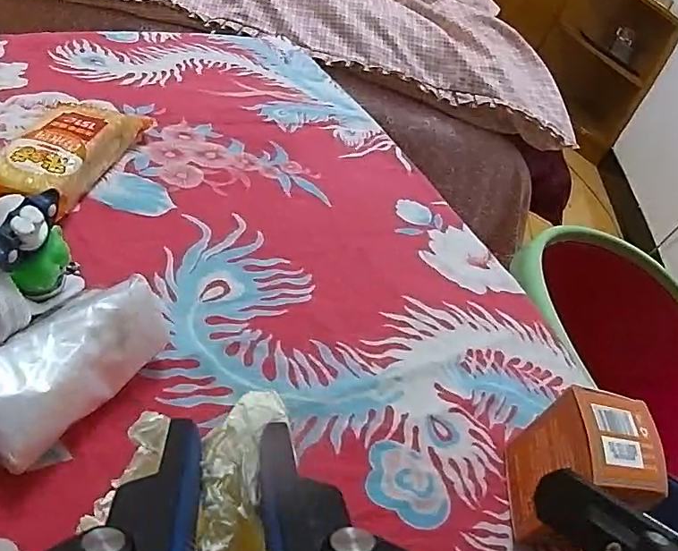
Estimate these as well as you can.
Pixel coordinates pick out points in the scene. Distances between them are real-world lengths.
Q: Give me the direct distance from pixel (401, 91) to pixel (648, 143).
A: 173.0 centimeters
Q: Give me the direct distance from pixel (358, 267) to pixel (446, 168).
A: 49.0 centimeters
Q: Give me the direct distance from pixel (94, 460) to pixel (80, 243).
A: 9.6 centimeters
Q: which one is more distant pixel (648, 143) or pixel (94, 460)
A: Pixel (648, 143)
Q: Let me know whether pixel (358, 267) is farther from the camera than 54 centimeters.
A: No
